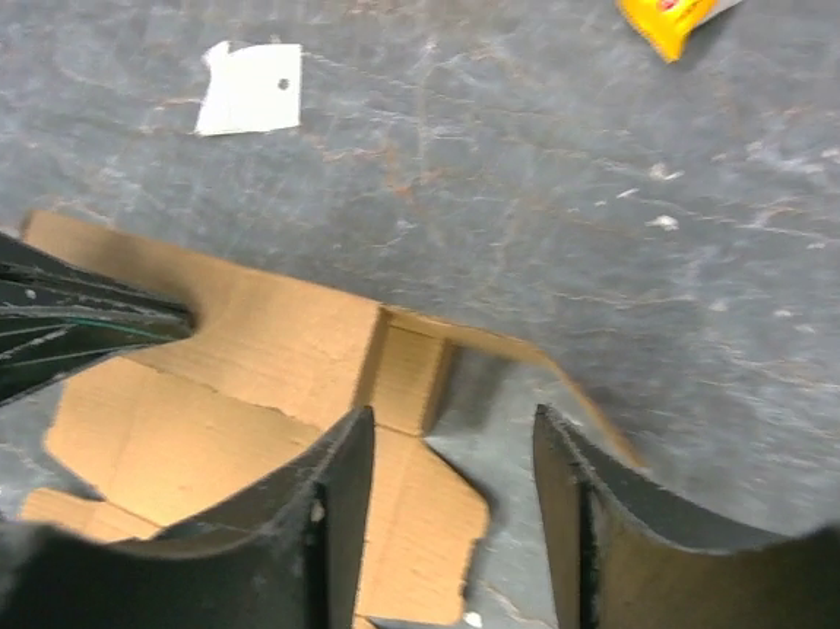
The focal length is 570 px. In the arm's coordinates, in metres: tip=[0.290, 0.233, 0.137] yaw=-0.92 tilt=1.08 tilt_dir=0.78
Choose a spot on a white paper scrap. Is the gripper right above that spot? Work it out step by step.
White paper scrap: pixel (253, 94)
Where the gripper would land: (518, 436)
Offset right in the image ≈ -0.150 m
Offset up in the image ≈ 0.204 m
Image right, in the arm's axes = (cos(yaw), sin(yaw)) = (cos(-0.92), sin(-0.92)) = (0.606, -0.796)
Image up, in the arm's axes = (-sin(yaw), cos(yaw)) = (0.796, 0.606)
Move = offset right · image right + offset up · image up = -0.150 · (0.606, -0.796) + 0.204 · (0.796, 0.606) = (0.071, 0.243) m
New position = tip + move = (0.290, 0.233) + (0.071, 0.243) = (0.361, 0.476) m
Distance to move = √(0.071² + 0.243²) = 0.253 m
Lined up (within 0.02 m)? 0.253 ≥ 0.02, so no
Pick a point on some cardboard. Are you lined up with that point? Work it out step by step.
Cardboard: pixel (173, 426)
Where the gripper would land: (518, 436)
Offset right in the image ≈ -0.194 m
Offset up in the image ≈ 0.009 m
Image right, in the arm's axes = (cos(yaw), sin(yaw)) = (cos(-0.92), sin(-0.92)) = (0.606, -0.796)
Image up, in the arm's axes = (-sin(yaw), cos(yaw)) = (0.796, 0.606)
Move = offset right · image right + offset up · image up = -0.194 · (0.606, -0.796) + 0.009 · (0.796, 0.606) = (-0.110, 0.160) m
New position = tip + move = (0.290, 0.233) + (-0.110, 0.160) = (0.180, 0.393) m
Distance to move = √((-0.110)² + 0.160²) = 0.194 m
Lined up (within 0.02 m)? 0.194 ≥ 0.02, so no
